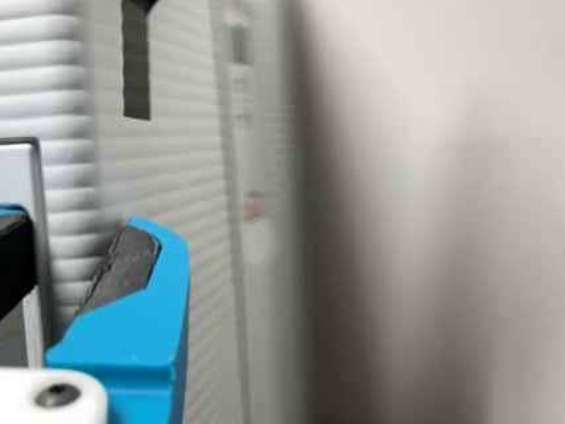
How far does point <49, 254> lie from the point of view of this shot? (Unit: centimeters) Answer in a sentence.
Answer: The camera is 12.9 cm from point <49, 254>.
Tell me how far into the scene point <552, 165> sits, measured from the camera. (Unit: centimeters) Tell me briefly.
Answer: Close to 42.6 cm.
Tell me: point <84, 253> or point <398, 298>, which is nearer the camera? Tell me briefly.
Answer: Point <84, 253>, I think.
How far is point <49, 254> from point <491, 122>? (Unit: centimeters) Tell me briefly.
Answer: Close to 37.1 cm.
